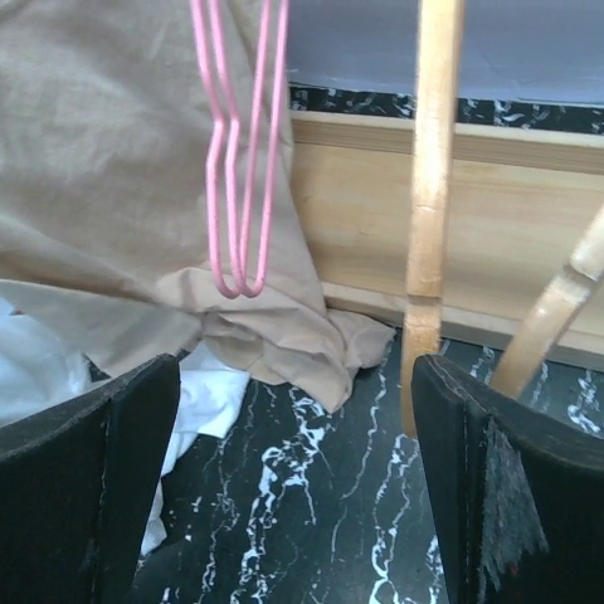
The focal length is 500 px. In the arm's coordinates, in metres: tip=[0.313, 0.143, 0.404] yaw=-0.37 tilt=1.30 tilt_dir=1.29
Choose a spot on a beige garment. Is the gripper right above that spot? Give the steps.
Beige garment: pixel (66, 116)
Going straight down, the gripper lands at: (418, 471)
Gap right in the image ≈ -0.198 m
Gap up in the image ≈ 0.219 m
Image right, in the arm's axes = (cos(yaw), sin(yaw)) = (cos(-0.37), sin(-0.37)) = (0.932, -0.362)
Image up, in the arm's axes = (-sin(yaw), cos(yaw)) = (0.362, 0.932)
Move = gap right × image right + gap up × image up = -0.198 × (0.932, -0.362) + 0.219 × (0.362, 0.932) = (-0.105, 0.276) m
Target = tip + move = (0.313, 0.143) + (-0.105, 0.276) = (0.208, 0.419) m
Length of the move = √((-0.105)² + 0.276²) = 0.295 m
Lined up (within 0.02 m)? 0.295 ≥ 0.02, so no
